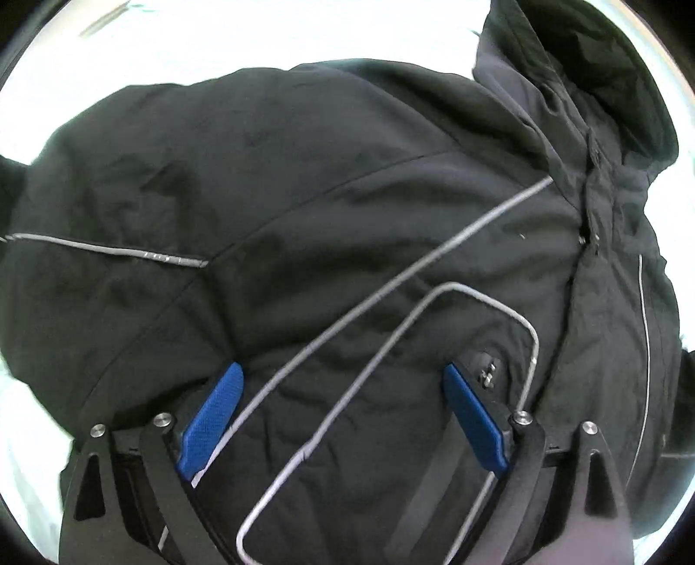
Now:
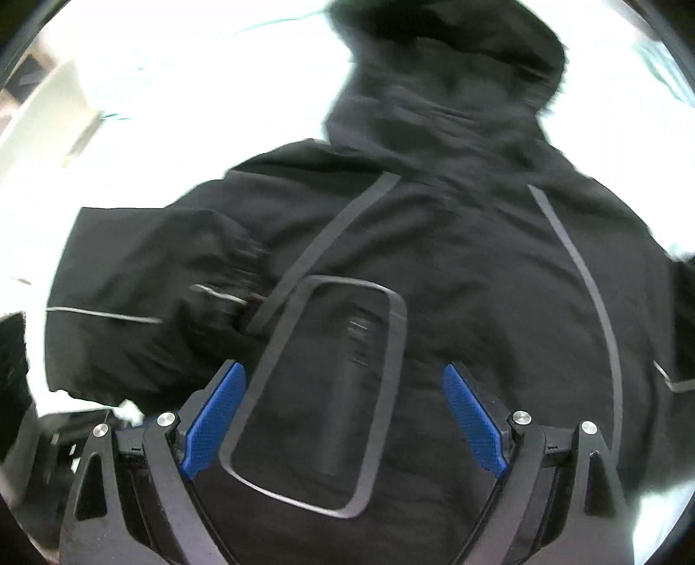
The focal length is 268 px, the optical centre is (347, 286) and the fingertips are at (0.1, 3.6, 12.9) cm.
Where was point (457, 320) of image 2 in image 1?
[578, 376]
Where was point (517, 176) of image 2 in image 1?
[631, 239]
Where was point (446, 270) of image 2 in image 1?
[582, 318]
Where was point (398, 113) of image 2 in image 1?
[565, 118]
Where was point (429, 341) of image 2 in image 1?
[554, 396]
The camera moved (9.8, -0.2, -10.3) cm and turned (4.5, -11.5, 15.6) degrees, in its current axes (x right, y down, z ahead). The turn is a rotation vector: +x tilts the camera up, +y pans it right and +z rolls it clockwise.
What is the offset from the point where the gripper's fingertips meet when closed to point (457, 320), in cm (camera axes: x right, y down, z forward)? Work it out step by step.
Same point in image 1: (578, 376)
Lens distortion: too large to triangulate
Depth ≈ 16.2 cm
Right of the camera ≈ 7.1 cm
Down from the camera ≈ 2.2 cm
Offset = (right, down, depth) - fingertips = (7.1, 2.2, 16.2) - (0.1, 3.6, 12.9) = (7.0, -1.4, 3.3) cm
Between the fingers? no
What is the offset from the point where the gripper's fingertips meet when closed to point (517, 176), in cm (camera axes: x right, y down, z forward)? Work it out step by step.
Same point in image 1: (631, 239)
Lens distortion: too large to triangulate
Depth ≈ 17.5 cm
Right of the camera ≈ 14.1 cm
Down from the camera ≈ -9.1 cm
Offset = (right, down, depth) - fingertips = (14.1, -9.1, 17.5) - (0.1, 3.6, 12.9) = (14.0, -12.7, 4.6) cm
Between the fingers? no
